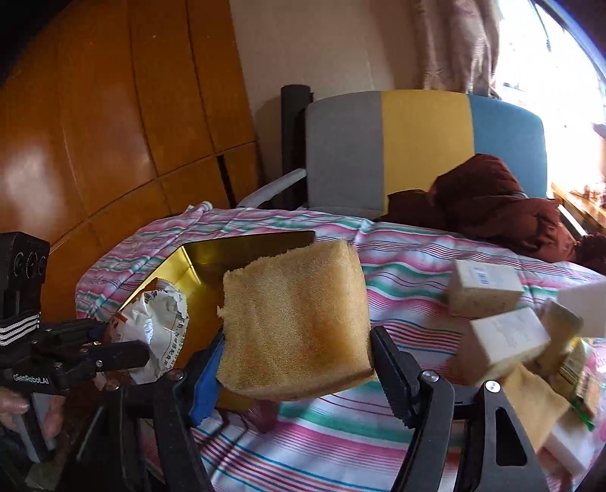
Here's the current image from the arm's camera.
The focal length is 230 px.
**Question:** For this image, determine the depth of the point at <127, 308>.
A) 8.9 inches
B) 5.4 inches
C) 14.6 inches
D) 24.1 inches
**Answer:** B

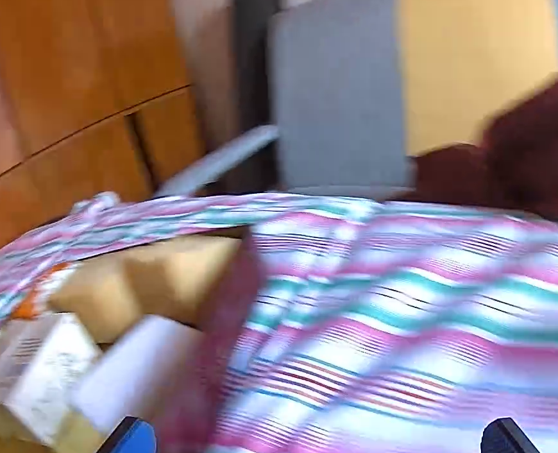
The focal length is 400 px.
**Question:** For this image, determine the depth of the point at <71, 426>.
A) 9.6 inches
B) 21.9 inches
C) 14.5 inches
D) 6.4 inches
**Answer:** A

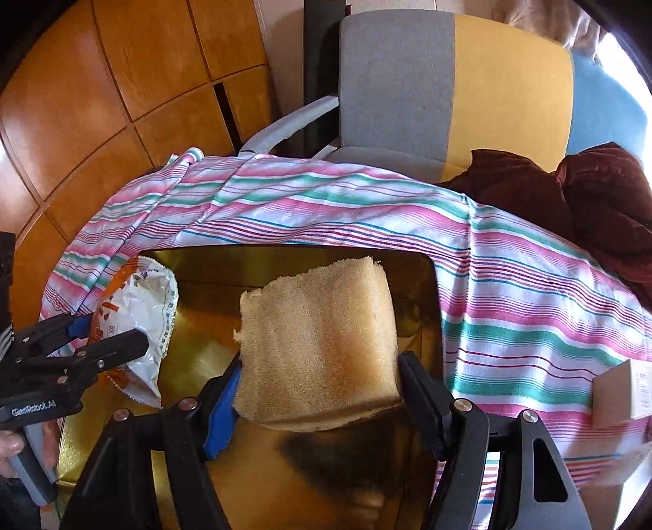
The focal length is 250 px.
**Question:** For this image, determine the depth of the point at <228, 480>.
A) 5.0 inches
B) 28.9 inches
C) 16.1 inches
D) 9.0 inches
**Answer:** A

